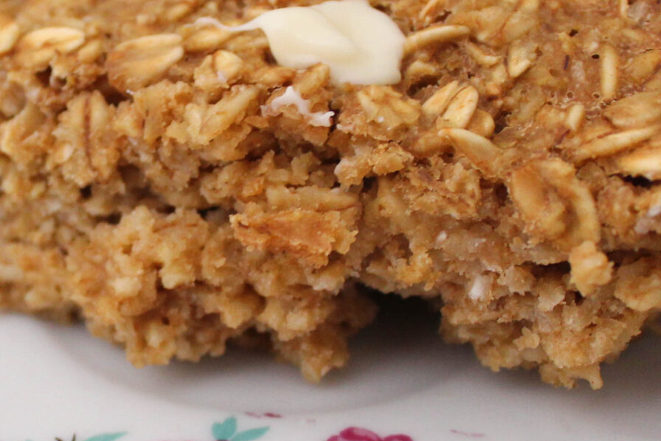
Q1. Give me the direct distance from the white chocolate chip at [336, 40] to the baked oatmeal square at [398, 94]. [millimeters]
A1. 6 millimeters or so.

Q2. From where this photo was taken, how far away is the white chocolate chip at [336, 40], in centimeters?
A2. Around 17.2 centimeters.

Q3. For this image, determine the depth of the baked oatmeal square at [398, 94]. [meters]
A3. Looks like 0.171 meters.

